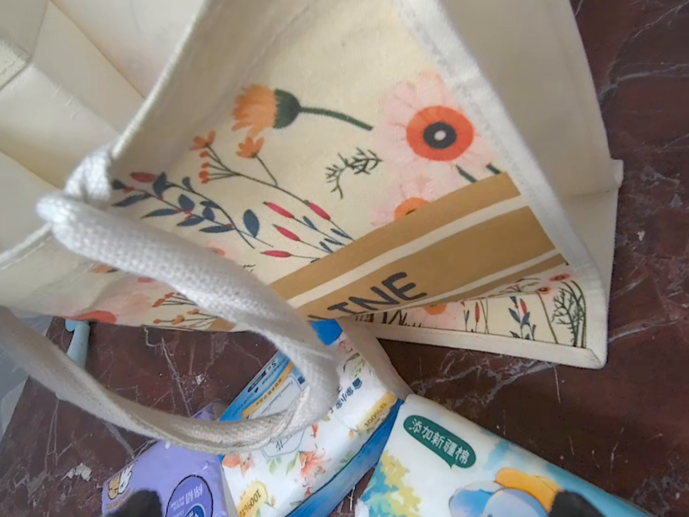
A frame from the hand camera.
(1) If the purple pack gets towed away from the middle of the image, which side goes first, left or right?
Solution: Left
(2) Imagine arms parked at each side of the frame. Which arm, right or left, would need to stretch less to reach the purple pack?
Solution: Left
